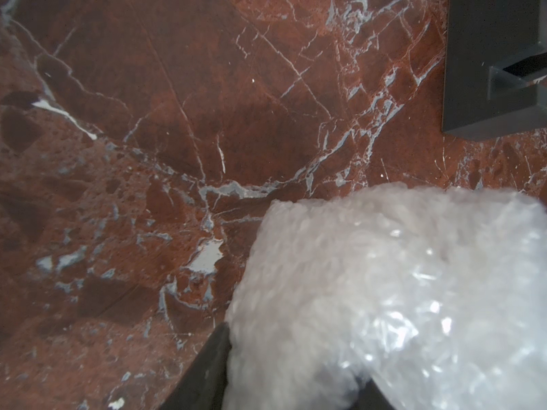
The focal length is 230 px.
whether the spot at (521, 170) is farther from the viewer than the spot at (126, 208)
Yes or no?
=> Yes.
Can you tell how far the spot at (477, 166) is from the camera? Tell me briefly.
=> About 20 cm from the camera.
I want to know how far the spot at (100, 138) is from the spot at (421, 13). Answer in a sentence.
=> It's about 24 cm.
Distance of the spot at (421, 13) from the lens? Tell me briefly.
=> Estimated at 18 cm.
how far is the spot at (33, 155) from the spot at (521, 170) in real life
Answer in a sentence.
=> That's roughly 37 cm.
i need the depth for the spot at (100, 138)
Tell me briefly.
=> Close to 11 cm.
